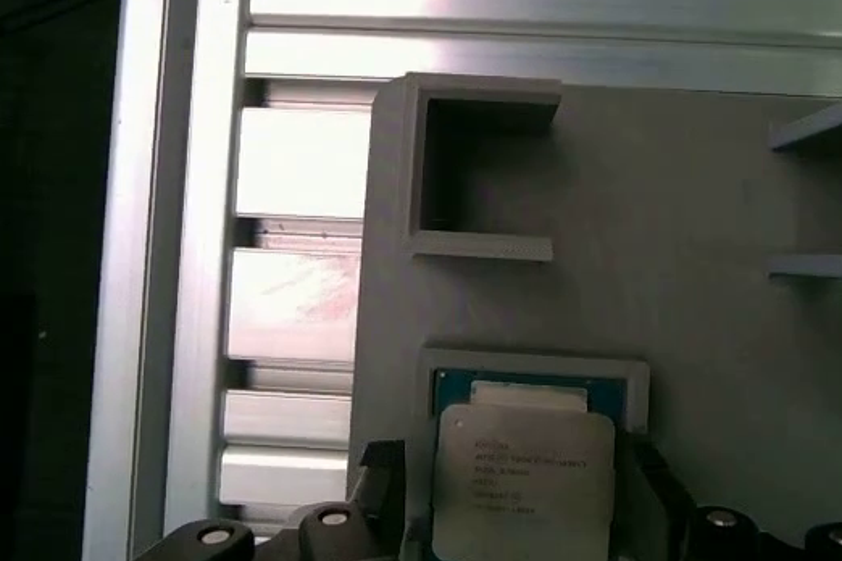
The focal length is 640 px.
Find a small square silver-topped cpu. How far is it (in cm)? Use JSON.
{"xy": [521, 474], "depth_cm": 15.3}
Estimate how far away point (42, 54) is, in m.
1.04
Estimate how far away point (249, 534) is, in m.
0.10
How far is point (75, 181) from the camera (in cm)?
103.0
